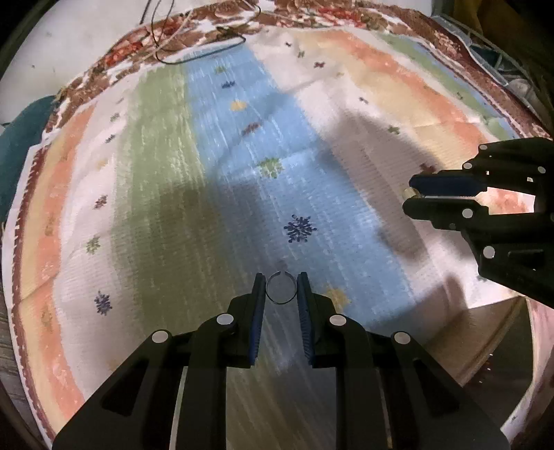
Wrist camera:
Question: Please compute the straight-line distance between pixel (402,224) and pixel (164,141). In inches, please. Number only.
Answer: 9.9

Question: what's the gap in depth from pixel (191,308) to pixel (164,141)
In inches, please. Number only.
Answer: 2.5

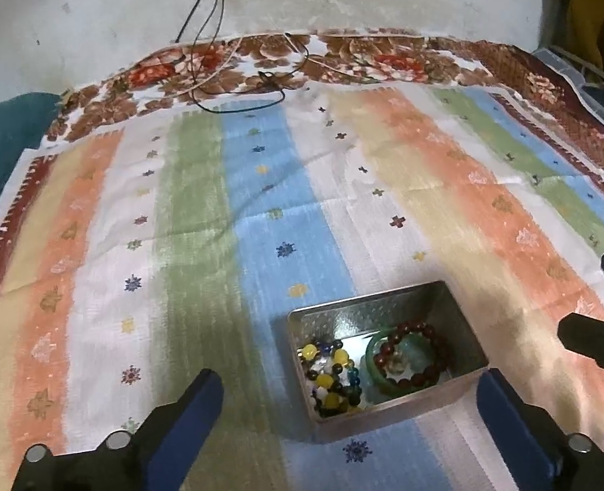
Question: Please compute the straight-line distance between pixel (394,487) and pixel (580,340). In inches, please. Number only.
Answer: 7.1

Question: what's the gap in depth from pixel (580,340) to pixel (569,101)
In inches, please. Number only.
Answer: 27.3

